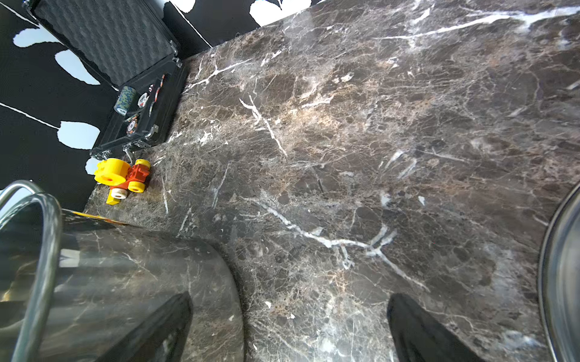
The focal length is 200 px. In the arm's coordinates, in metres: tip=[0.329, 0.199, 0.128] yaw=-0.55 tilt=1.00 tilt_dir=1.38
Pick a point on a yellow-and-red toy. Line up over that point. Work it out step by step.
Yellow-and-red toy: at (121, 176)
Where the gripper would land: (348, 296)
Gap right in the image ≈ -0.399 m
Gap up in the image ≈ 0.186 m
Image right, in the arm's axes = (cos(yaw), sin(yaw)) = (cos(-0.55), sin(-0.55)) = (0.853, -0.523)
Image up, in the arm's axes = (-sin(yaw), cos(yaw)) = (0.523, 0.853)
Move = gap right × image right + gap up × image up = -0.399 × (0.853, -0.523) + 0.186 × (0.523, 0.853) = (-0.243, 0.367) m
New position = tip + move = (0.329, 0.199) + (-0.243, 0.367) = (0.086, 0.566) m
Length of the move = √((-0.243)² + 0.367²) = 0.440 m
Lined up before moving (within 0.02 m)? 0.440 ≥ 0.02, so no
